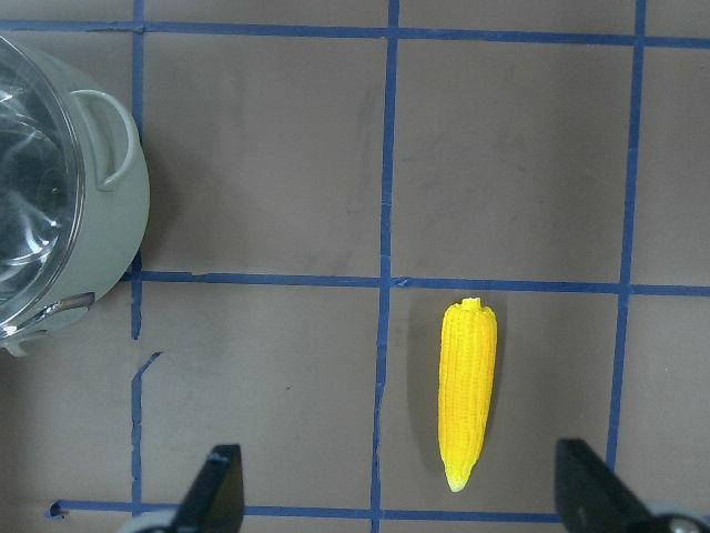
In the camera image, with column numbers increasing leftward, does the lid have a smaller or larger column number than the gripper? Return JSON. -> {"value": "larger"}
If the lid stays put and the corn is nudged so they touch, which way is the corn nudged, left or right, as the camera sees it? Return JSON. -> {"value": "left"}
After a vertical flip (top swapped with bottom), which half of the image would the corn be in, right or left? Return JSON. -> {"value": "right"}
